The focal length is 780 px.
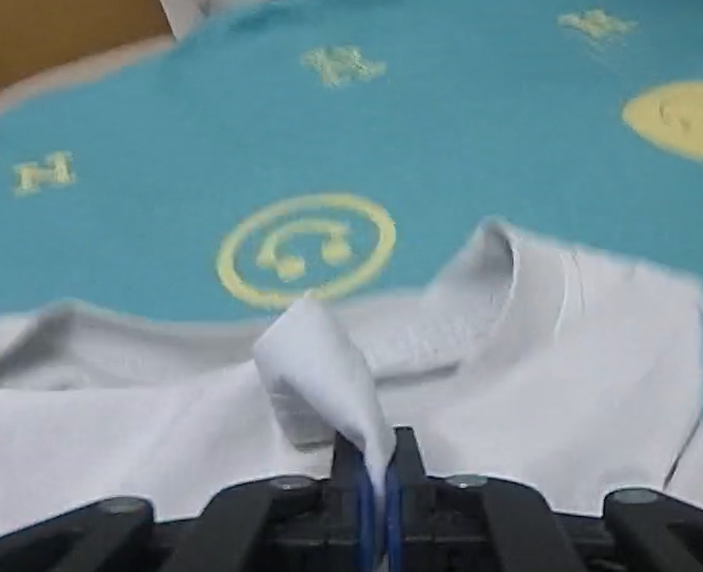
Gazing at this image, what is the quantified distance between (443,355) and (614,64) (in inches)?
11.02

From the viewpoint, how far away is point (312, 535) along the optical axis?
0.090 metres

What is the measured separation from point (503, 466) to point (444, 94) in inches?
11.24

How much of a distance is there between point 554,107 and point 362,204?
125 mm

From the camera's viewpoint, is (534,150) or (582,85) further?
(582,85)

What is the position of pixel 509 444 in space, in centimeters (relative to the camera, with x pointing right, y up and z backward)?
(3.8, -3.8, -18.0)

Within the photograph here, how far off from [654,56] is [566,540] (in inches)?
16.14

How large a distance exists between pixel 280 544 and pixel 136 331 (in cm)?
17.5

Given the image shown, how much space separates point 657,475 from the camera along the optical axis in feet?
0.500

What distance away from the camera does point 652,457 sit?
158 mm

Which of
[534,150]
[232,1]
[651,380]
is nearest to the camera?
[651,380]

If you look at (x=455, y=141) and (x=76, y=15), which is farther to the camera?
(x=76, y=15)

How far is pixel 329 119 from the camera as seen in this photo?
0.416 m

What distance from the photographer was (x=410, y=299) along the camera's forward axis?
246 millimetres

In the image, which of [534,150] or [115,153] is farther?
[115,153]

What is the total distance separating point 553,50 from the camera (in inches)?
17.70

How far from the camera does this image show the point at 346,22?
0.523 metres

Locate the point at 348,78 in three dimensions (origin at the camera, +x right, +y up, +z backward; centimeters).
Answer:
(-0.2, 12.6, -46.1)

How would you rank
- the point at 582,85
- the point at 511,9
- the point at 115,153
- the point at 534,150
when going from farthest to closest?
the point at 511,9
the point at 115,153
the point at 582,85
the point at 534,150

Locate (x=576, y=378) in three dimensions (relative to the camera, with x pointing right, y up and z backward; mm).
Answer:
(57, -24, -190)

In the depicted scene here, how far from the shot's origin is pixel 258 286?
299 millimetres

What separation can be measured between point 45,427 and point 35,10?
63.7cm

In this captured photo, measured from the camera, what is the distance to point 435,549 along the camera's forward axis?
0.091 m
